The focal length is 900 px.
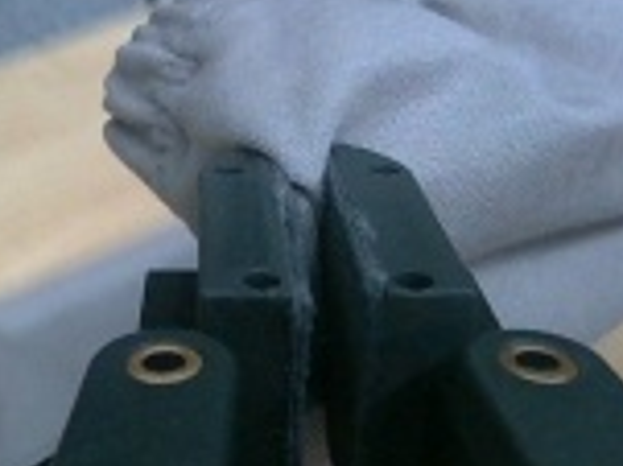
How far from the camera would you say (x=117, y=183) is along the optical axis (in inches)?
14.58

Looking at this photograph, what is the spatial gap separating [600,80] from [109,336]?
0.729 feet

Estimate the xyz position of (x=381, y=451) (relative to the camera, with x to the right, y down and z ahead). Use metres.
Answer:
(0.006, 0.019, 0.079)

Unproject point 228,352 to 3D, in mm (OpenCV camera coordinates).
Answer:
(-7, 10, 72)

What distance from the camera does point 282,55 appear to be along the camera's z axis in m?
0.110

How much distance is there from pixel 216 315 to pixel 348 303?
1.3 centimetres

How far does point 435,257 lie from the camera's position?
0.267ft

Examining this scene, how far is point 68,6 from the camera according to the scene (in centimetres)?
154.4

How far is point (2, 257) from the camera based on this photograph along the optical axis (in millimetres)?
335

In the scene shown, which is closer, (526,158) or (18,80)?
(526,158)

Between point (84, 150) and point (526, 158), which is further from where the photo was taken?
point (84, 150)

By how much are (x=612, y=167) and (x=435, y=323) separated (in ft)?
0.214

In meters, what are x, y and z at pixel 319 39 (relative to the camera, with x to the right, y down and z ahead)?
(0.001, -0.025, 0.115)

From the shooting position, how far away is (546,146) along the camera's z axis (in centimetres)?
12.1

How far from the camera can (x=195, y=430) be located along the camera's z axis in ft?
0.210

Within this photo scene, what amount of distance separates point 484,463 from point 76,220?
30.6 cm

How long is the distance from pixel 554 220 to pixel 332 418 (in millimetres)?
53

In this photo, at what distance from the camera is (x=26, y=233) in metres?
0.346

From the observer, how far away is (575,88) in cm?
13.3
